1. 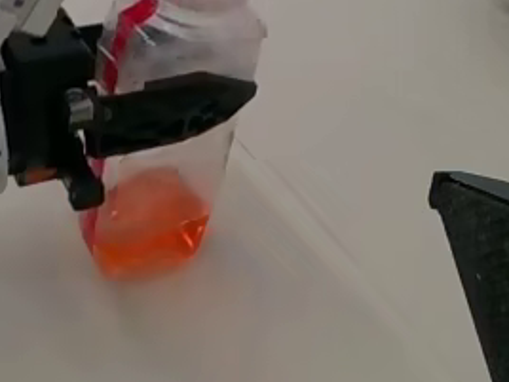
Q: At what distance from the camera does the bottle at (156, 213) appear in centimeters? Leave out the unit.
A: 35.6
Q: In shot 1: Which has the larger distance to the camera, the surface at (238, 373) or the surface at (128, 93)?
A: surface at (238, 373)
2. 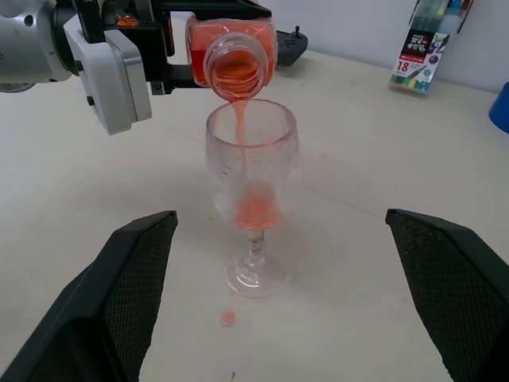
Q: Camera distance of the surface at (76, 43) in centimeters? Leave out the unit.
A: 16.4
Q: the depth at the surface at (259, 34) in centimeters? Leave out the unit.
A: 20.1
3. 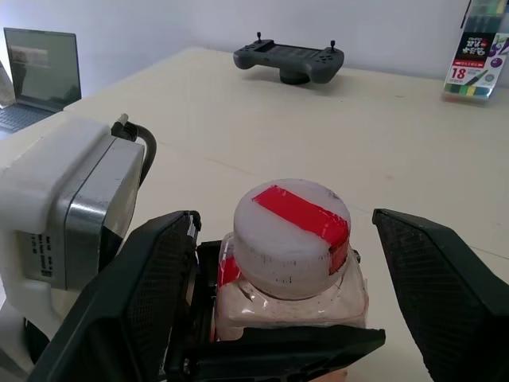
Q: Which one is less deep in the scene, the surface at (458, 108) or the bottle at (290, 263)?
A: bottle at (290, 263)
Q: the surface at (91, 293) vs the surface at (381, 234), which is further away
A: surface at (381, 234)
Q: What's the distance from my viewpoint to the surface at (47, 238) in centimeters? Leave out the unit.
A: 8.5
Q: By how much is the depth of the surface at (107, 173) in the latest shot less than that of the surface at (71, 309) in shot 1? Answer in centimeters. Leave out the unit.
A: 24.3
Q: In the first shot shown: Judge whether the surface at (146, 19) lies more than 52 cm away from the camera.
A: No.
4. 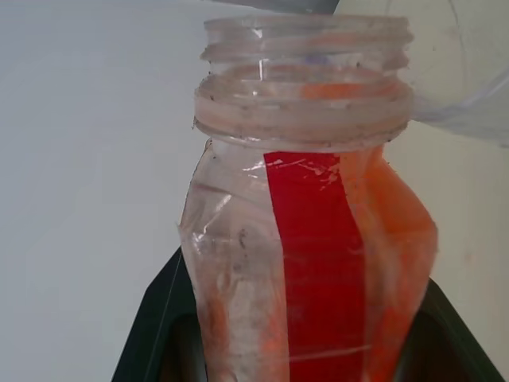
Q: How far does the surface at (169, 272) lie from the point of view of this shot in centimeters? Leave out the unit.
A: 7.1
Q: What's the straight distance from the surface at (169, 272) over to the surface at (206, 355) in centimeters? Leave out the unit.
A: 2.0
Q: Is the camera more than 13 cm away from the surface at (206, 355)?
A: No.
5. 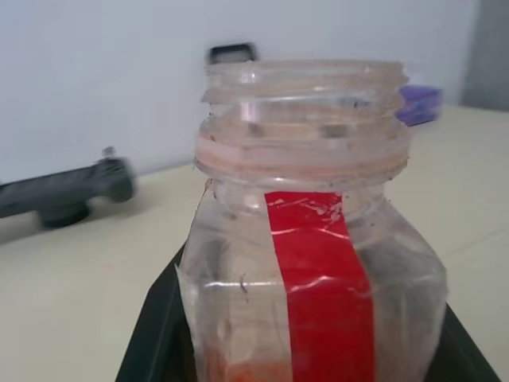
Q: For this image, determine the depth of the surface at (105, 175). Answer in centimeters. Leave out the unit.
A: 37.8
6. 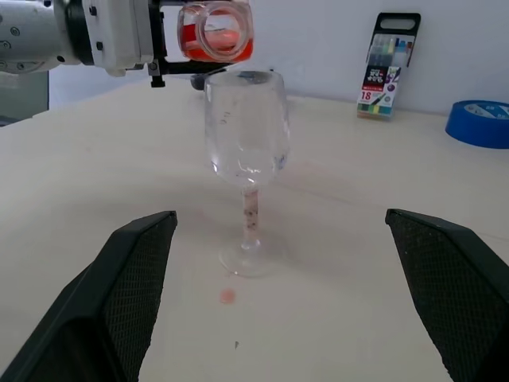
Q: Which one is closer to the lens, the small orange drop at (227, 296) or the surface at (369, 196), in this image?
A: small orange drop at (227, 296)
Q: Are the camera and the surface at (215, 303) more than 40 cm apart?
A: No.
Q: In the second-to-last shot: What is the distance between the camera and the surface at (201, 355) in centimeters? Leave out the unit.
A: 6.4
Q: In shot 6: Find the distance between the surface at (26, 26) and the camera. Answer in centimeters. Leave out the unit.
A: 23.5
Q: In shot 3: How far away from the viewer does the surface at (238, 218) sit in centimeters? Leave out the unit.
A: 9.1
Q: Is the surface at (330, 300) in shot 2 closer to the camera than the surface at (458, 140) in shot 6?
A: Yes.
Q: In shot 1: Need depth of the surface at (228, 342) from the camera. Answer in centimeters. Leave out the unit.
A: 34.8
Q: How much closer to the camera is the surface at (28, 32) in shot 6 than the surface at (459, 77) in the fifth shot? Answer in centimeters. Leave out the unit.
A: 59.5
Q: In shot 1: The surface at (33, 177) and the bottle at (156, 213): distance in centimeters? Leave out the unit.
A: 7.2
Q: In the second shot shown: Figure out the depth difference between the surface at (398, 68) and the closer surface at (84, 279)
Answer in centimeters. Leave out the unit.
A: 48.0
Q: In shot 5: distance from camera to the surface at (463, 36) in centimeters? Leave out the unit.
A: 80.3
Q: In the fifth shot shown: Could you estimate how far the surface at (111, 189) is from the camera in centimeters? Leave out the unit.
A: 36.7
